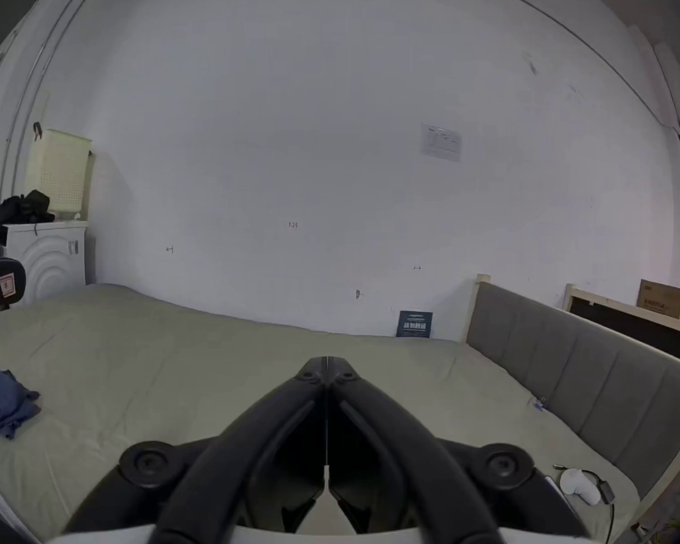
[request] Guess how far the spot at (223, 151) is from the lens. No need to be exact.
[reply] 105 centimetres.
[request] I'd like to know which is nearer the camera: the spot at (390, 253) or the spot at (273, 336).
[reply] The spot at (273, 336).
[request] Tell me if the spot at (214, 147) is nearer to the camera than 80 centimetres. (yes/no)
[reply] No.
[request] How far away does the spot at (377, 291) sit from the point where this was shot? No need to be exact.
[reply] 120 centimetres.
